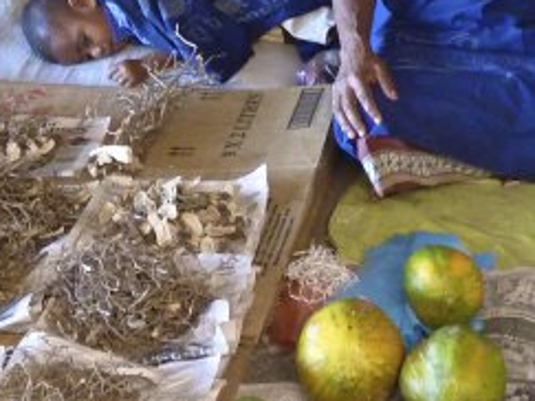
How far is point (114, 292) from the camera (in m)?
2.33
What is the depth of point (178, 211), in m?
2.62
